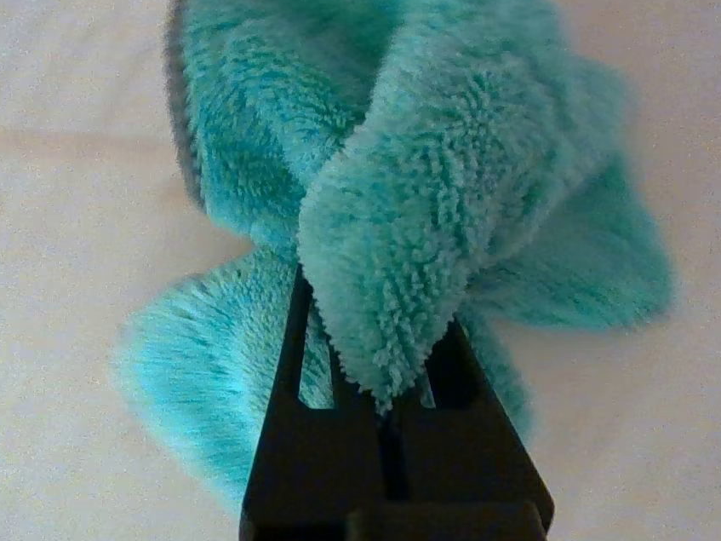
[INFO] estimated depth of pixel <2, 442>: 14.4 cm
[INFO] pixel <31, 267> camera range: 14.9 cm
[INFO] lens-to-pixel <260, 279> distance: 13.0 cm
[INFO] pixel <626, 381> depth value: 13.0 cm
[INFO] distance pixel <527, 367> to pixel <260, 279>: 6.6 cm
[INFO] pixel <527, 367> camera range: 13.1 cm
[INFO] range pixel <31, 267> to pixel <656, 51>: 17.4 cm
